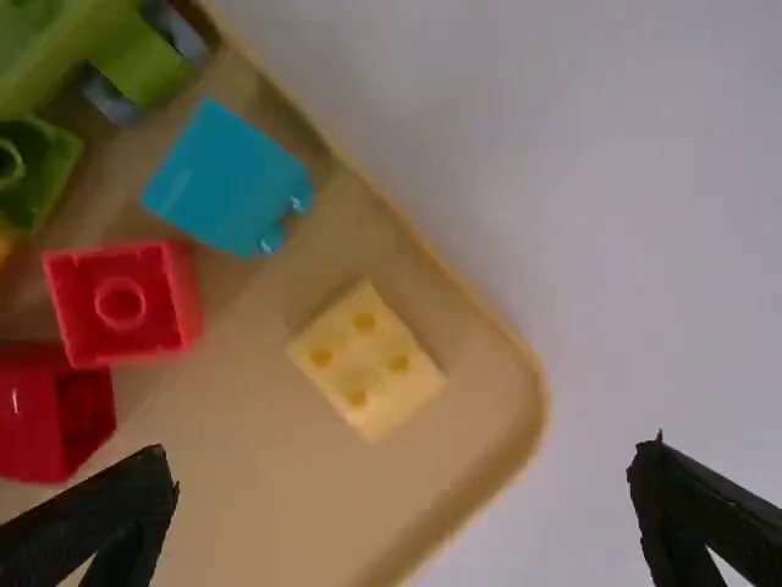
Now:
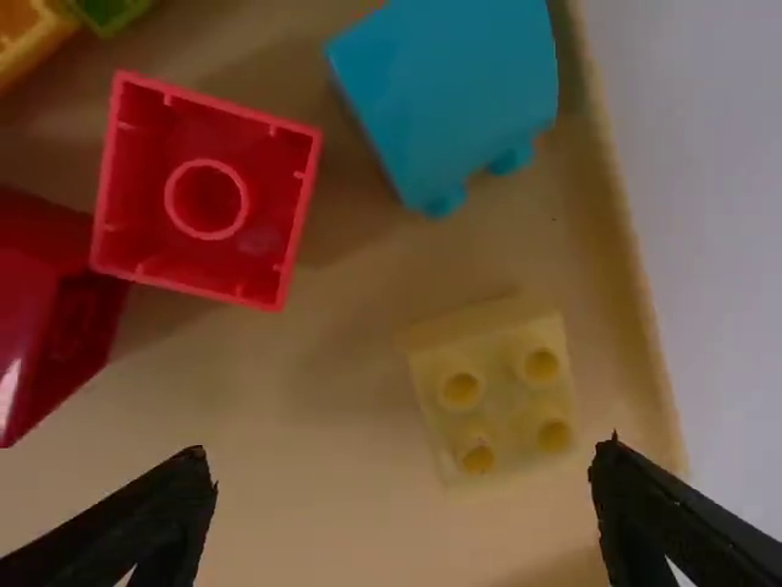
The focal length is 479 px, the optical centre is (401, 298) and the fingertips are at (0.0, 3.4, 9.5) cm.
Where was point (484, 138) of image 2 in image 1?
[258, 204]
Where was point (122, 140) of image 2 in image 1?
[60, 292]
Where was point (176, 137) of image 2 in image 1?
[89, 278]
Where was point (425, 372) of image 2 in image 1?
[299, 356]
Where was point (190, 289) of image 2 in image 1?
[130, 357]
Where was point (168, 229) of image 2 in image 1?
[106, 329]
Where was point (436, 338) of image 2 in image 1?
[300, 332]
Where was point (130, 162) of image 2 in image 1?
[69, 302]
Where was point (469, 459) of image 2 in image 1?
[353, 402]
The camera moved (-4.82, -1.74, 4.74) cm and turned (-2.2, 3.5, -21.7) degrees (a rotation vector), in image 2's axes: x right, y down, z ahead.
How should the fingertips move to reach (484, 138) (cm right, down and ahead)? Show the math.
Same point in image 1: (258, 204)
Lens distortion: small
Without the rotation = (258, 204) rotated by (2.2, -3.5, 21.7) degrees = (275, 130)
Disparity in x = 275 − 484 = -209 px
Pixels from centre = 275 − 401 = -126 px
Depth = (focal length × move right − pixels from centre × move ahead) ÷ disparity = (479 × (-4.82) − (-126) × 4.74) ÷ (-209) = (-2308.78 − (-597.24)) ÷ (-209) = -1711.54 ÷ (-209) = 8.2 cm
Right of the camera = (x − centre x) × depth ÷ focal length = (484 − 401) × 8.2 ÷ 479 = 1.4 cm
Down from the camera = (y − centre y) × depth ÷ focal length = (138 − 298) × 8.2 ÷ 479 = -2.7 cm
Offset = (right, down, depth) − fingertips = (1.4, -2.7, 8.2) − (0.0, 3.4, 9.5) = (1.4, -6.1, -1.3) cm
Between the fingers? no
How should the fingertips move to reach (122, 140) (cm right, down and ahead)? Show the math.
Same point in image 1: (60, 292)
Lens distortion: small
Without the rotation = (60, 292) rotated by (2.2, -3.5, 21.7) degrees = (44, 135)
Disparity in x = 44 − 122 = -78 px
Pixels from centre = 44 − 401 = -357 px
Depth = (focal length × move right − pixels from centre × move ahead) ÷ disparity = (479 × (-4.82) − (-357) × 4.74) ÷ (-78) = (-2308.78 − (-1692.18)) ÷ (-78) = -616.6 ÷ (-78) = 7.9 cm
Right of the camera = (x − centre x) × depth ÷ focal length = (122 − 401) × 7.9 ÷ 479 = -4.6 cm
Down from the camera = (y − centre y) × depth ÷ focal length = (140 − 298) × 7.9 ÷ 479 = -2.6 cm
Offset = (right, down, depth) − fingertips = (-4.6, -2.6, 7.9) − (0.0, 3.4, 9.5) = (-4.6, -6.0, -1.6) cm
Between the fingers? no
